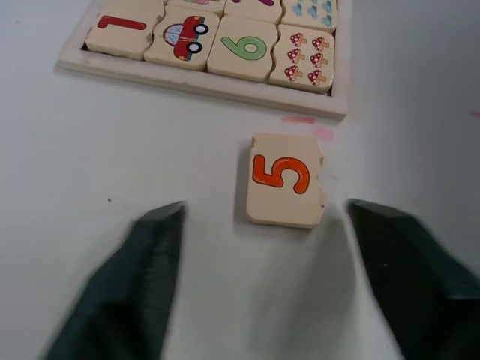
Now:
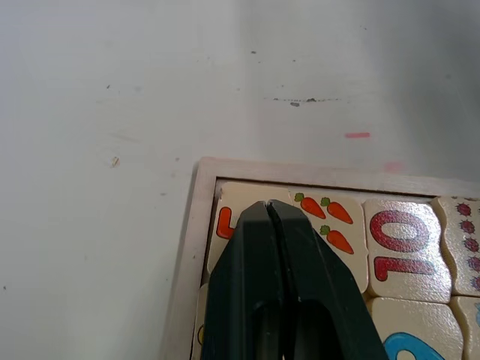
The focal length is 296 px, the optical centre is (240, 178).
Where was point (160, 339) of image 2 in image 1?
out of view
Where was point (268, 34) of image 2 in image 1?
out of view
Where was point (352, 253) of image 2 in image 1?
out of view
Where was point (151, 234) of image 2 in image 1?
out of view
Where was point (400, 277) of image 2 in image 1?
out of view
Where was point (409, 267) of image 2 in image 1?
out of view
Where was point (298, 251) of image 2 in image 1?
on the gripper
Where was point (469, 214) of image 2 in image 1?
out of view
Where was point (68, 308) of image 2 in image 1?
out of view
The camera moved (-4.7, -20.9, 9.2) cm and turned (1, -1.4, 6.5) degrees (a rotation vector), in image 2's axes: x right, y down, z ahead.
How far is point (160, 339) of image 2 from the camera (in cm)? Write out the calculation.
Match in image 1: out of view, so can't triangulate
Depth by eye ≈ 9.3 cm
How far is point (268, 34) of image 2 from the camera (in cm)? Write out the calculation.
Match in image 1: out of view, so can't triangulate
Depth by eye ≈ 15.8 cm
